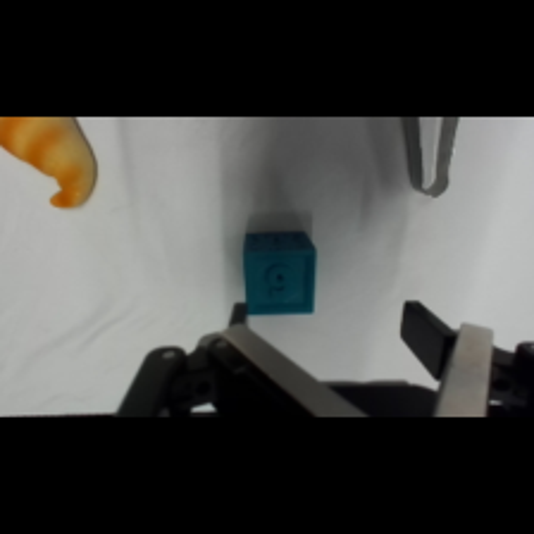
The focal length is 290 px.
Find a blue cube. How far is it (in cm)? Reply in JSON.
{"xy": [280, 272], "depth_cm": 22.6}
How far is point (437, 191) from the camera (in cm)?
24.6
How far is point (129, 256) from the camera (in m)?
0.267
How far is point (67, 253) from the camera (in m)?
0.265
